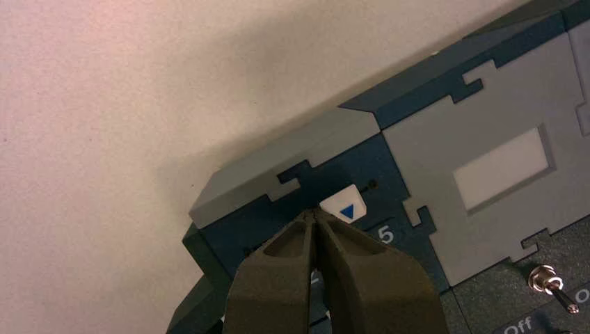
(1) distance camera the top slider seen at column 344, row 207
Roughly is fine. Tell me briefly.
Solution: Roughly 14 cm from the viewpoint.
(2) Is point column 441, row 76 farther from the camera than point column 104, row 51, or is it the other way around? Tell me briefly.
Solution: Probably point column 104, row 51.
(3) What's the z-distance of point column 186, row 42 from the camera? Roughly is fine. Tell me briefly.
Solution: Depth: 20 cm.
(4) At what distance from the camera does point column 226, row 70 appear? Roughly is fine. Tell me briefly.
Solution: Estimated at 21 cm.
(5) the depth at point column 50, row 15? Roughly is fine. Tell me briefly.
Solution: 19 cm from the camera.
